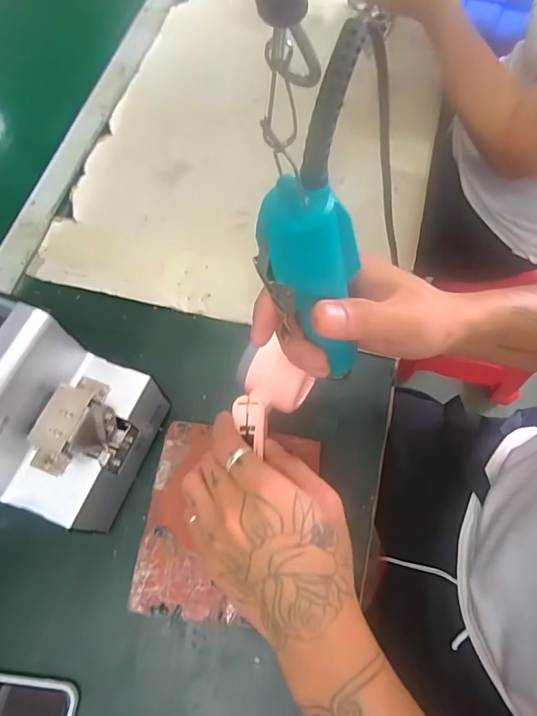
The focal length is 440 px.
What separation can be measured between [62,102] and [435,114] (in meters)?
1.563

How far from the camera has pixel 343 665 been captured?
0.821 ft

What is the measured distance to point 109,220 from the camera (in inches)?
20.14

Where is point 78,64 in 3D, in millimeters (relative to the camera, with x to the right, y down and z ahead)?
(-637, -990, 1570)

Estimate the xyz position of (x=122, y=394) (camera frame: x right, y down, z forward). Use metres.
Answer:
(-0.113, 0.029, 0.353)

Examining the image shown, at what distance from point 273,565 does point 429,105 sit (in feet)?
1.894

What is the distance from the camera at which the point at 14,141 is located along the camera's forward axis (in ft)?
5.607

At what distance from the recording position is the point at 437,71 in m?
0.547

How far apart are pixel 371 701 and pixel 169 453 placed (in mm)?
221

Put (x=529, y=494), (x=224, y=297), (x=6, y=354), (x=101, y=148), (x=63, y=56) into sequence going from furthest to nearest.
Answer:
(x=63, y=56) > (x=101, y=148) > (x=224, y=297) > (x=529, y=494) > (x=6, y=354)

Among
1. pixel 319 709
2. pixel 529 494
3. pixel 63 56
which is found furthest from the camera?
pixel 63 56

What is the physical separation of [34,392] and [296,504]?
0.687ft

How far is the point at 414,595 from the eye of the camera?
476mm

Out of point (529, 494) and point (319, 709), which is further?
point (529, 494)

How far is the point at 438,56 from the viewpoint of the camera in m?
0.542

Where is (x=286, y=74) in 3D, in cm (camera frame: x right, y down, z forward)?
(0.7, -9.8, 15.6)

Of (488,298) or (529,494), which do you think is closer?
(488,298)

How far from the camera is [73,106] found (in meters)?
1.676

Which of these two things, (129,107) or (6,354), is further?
(129,107)

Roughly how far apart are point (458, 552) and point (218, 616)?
0.278m

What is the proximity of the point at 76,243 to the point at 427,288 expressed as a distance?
0.388 meters

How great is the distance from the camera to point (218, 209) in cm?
53.9

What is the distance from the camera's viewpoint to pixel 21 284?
0.484 metres
